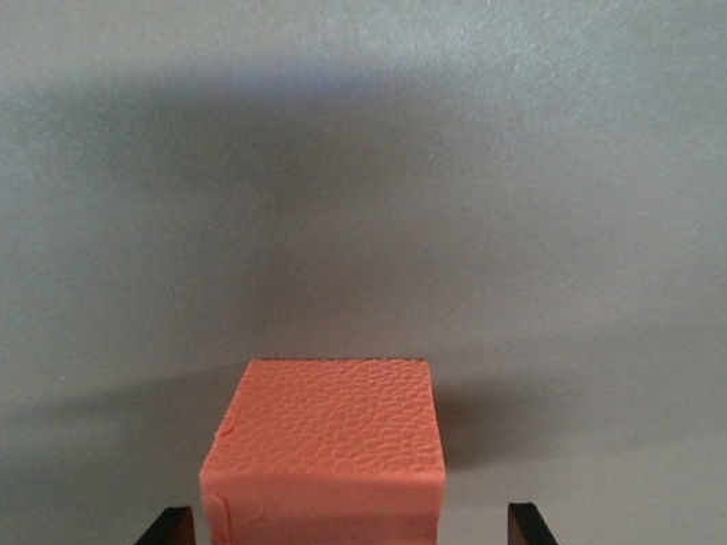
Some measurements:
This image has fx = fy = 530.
by how far is the block at (324, 471) above or below the gripper axis in the wrist cam image
In inches, please. Reply in plain English.
Answer:
Nudge it 1.0 in up.
How much lateral travel brings the tool tip in line with the block at (324, 471) in inches? Reply in plain English.
Answer:
0.2 in left to line up with the block at (324, 471).
